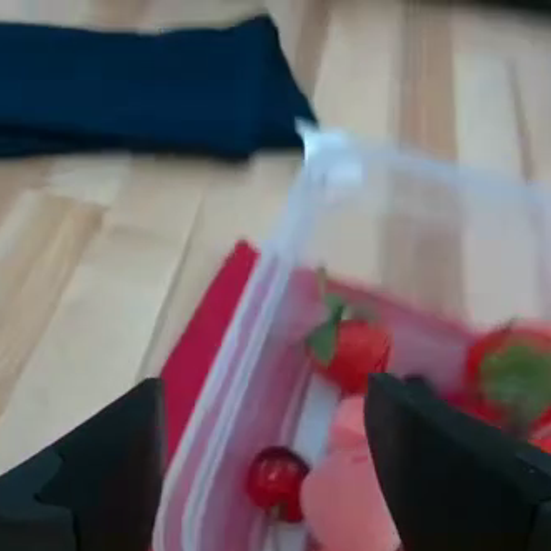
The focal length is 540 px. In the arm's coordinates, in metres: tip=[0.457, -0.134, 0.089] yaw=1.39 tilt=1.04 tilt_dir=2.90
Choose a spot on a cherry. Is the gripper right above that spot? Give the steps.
Cherry: pixel (277, 480)
Going straight down, the gripper lands at: (221, 528)
Offset right in the image ≈ 0.017 m
Offset up in the image ≈ 0.009 m
Image right, in the arm's axes = (cos(yaw), sin(yaw)) = (cos(1.39), sin(1.39)) = (0.180, 0.984)
Image up, in the arm's axes = (-sin(yaw), cos(yaw)) = (-0.984, 0.180)
Move = offset right × image right + offset up × image up = 0.017 × (0.180, 0.984) + 0.009 × (-0.984, 0.180) = (-0.006, 0.018) m
New position = tip + move = (0.457, -0.134) + (-0.006, 0.018) = (0.451, -0.116) m
Distance to move = √((-0.006)² + 0.018²) = 0.019 m
Lined up (within 0.02 m)? 0.019 < 0.02, so yes
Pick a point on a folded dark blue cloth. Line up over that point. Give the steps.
Folded dark blue cloth: pixel (75, 87)
Going straight down, the gripper lands at: (221, 528)
Offset right in the image ≈ -0.081 m
Offset up in the image ≈ 0.234 m
Image right, in the arm's axes = (cos(yaw), sin(yaw)) = (cos(1.39), sin(1.39)) = (0.180, 0.984)
Image up, in the arm's axes = (-sin(yaw), cos(yaw)) = (-0.984, 0.180)
Move = offset right × image right + offset up × image up = -0.081 × (0.180, 0.984) + 0.234 × (-0.984, 0.180) = (-0.245, -0.038) m
New position = tip + move = (0.457, -0.134) + (-0.245, -0.038) = (0.212, -0.172) m
Distance to move = √((-0.245)² + (-0.038)²) = 0.248 m
Lined up before the move (within 0.02 m)? 0.248 ≥ 0.02, so no
